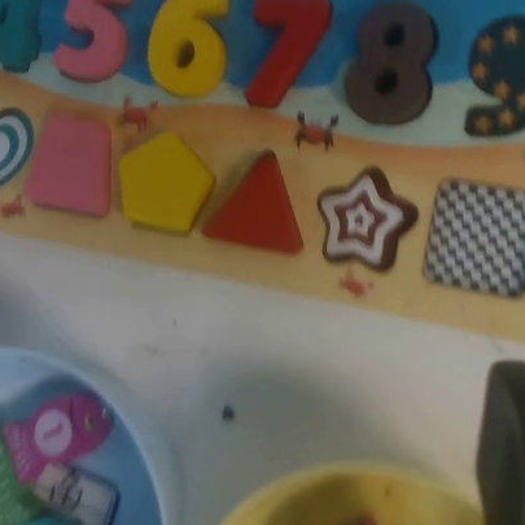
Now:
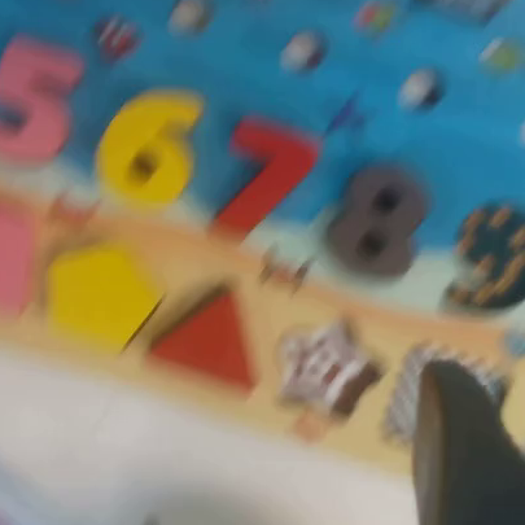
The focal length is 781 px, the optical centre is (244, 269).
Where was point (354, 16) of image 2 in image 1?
out of view
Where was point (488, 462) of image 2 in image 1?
on the gripper
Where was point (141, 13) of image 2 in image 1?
out of view
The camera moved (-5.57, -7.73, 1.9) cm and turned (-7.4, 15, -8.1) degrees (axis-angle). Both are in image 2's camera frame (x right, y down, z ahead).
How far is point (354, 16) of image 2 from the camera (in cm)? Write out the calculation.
In image 1: out of view, so can't triangulate
Estimated depth: about 25.8 cm
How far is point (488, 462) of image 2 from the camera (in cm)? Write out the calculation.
In image 1: it moves with the camera, so can't triangulate
Estimated depth: about 8.3 cm
